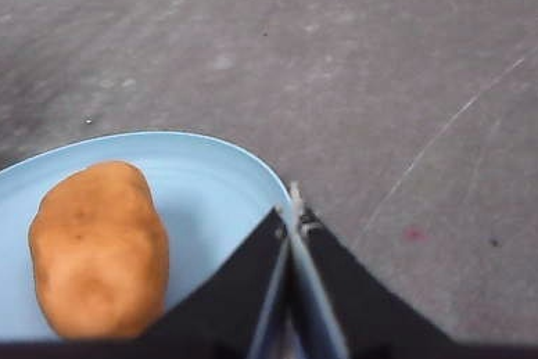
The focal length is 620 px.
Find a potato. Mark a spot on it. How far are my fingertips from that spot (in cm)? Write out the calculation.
Where the fingertips would meet: pixel (290, 221), depth ≈ 13.4 cm
Potato: pixel (96, 234), depth ≈ 25.2 cm
Ahead = object depth - fingertip depth = 25.2 - 13.4 = 11.8 cm
Right of the fingertips ≈ -7.8 cm
Down from the fingertips ≈ 2.8 cm
Distance = √(ahead² + right² + down²) = √(11.8² + (-7.8)² + 2.8²) = 14.4 cm
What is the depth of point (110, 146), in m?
0.372
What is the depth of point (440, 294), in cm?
27.6
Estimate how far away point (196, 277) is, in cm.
29.7
